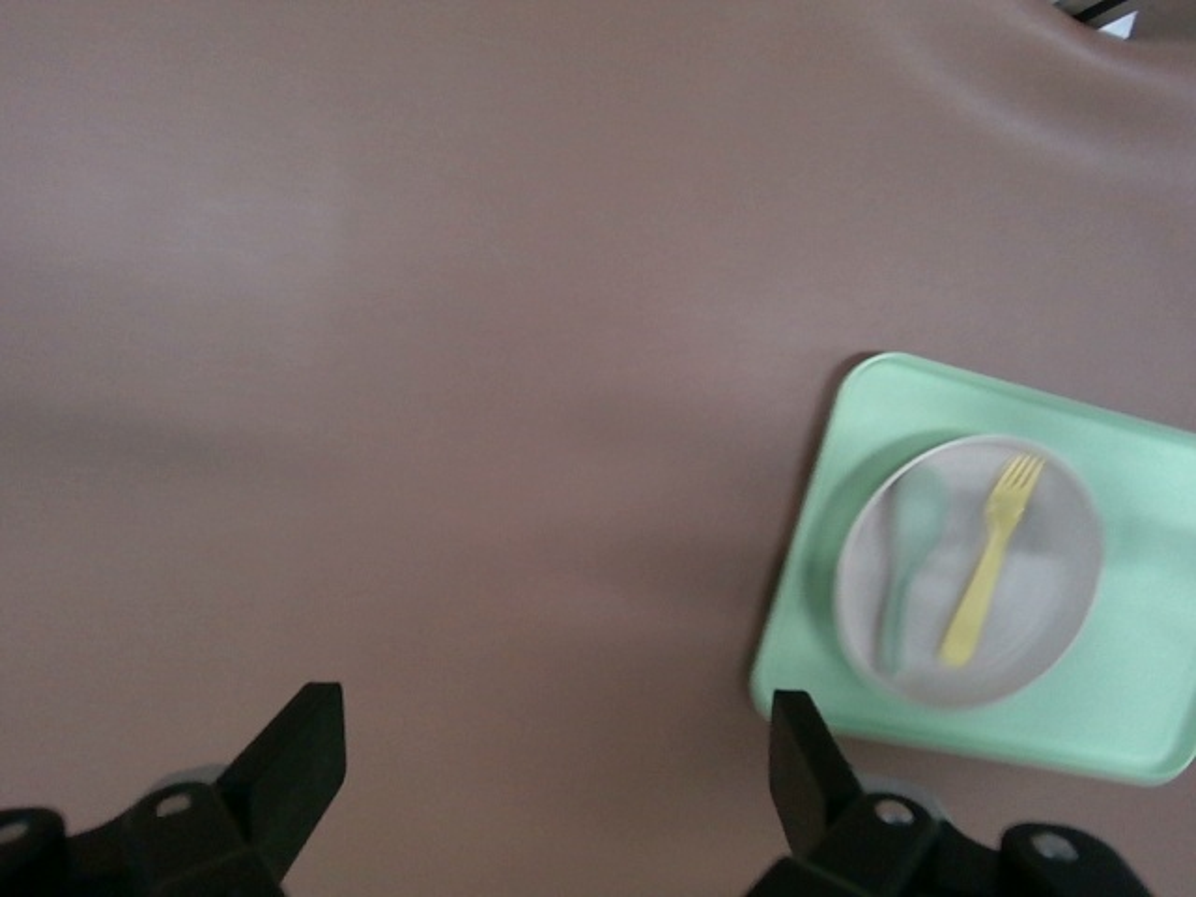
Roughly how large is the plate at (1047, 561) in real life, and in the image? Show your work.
Real size ≈ 19.8 cm
Edge pixels: (893, 692), (1046, 452)
Size in the image = sqrt((1046 - 893)^2 + (692 - 452)^2) = 285 px
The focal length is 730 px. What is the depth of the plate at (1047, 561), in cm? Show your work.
Depth = focal length * real size / size in the image = 730 * 19.8 / 285 = 50.7 cm
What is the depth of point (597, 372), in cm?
45.7
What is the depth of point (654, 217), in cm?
44.5
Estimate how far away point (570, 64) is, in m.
0.42
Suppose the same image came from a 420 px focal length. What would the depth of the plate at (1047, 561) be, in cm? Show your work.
Depth = focal length * real size / size in the image = 420 * 19.8 / 285 = 29.2 cm
